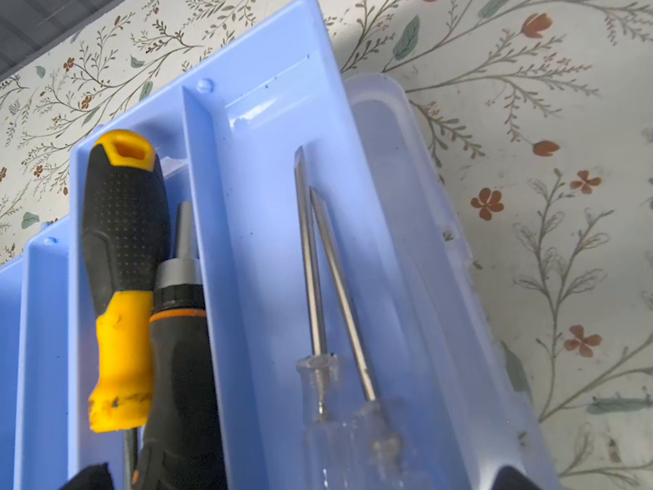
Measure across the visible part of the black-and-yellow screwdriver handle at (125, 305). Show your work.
Physical size ≈ 10.2 cm
Opposite edges: (125, 130), (125, 428)
Size in the image = 428 - 130 = 298 px
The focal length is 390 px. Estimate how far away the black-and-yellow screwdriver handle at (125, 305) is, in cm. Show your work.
Depth = focal length × physical size / size in the image = 390 × 10.2 / 298 = 13.3 cm
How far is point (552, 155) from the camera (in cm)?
20.8
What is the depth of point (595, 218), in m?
0.193
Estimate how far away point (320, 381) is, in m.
0.112
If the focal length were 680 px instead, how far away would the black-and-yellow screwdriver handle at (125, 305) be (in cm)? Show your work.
Depth = focal length × physical size / size in the image = 680 × 10.2 / 298 = 23.3 cm
